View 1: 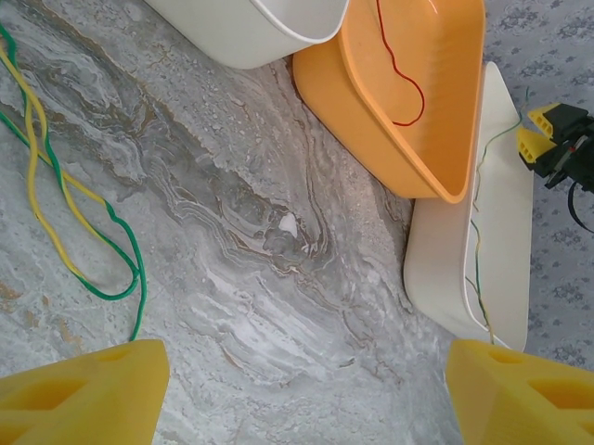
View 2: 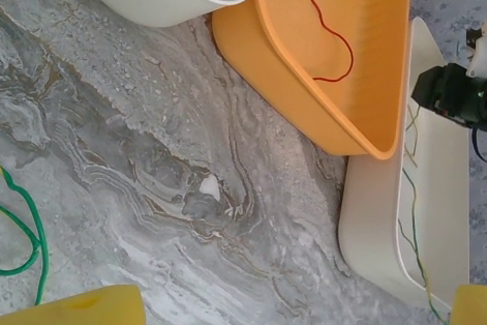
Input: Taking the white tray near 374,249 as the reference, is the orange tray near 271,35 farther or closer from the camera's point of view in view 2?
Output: closer
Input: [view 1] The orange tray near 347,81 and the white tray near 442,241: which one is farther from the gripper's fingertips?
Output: the white tray
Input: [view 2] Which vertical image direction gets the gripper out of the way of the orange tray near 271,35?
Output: down
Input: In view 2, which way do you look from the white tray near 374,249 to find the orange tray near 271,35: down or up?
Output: up
